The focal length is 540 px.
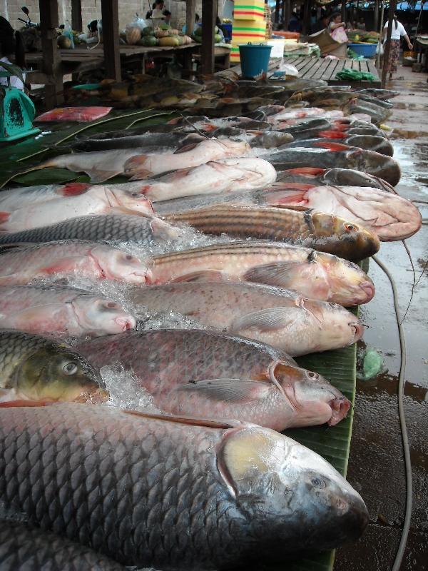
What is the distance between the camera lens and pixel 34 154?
5.73 meters

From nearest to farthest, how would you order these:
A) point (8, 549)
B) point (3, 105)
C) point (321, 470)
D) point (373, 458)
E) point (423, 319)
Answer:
point (8, 549), point (321, 470), point (373, 458), point (423, 319), point (3, 105)

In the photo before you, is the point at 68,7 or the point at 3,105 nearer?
the point at 3,105

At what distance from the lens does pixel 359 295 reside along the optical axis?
2.77 meters

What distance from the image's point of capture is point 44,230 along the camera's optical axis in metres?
3.10

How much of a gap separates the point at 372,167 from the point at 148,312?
2.97m

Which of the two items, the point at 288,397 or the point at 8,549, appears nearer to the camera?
the point at 8,549

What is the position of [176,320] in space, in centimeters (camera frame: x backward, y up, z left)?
(-236, -15, 16)

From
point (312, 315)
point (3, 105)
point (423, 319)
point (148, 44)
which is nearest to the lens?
point (312, 315)

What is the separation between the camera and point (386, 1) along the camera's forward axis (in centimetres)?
3466

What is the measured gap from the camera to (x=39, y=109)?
9.33m

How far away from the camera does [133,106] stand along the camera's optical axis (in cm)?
890

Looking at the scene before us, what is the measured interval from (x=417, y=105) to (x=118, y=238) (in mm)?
12945

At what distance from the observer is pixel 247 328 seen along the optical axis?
7.62 feet

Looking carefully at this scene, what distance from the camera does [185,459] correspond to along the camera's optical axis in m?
1.45

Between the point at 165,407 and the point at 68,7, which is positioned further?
the point at 68,7

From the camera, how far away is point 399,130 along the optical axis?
1050cm

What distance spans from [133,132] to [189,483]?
5631 mm

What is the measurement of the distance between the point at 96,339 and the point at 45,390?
43 cm

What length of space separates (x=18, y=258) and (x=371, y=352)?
228 cm

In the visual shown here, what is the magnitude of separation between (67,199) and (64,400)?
2017 mm

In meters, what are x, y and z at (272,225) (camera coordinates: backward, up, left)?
(-3.18, 0.35, -0.35)

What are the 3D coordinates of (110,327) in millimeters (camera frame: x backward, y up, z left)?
(-2205, -170, 423)
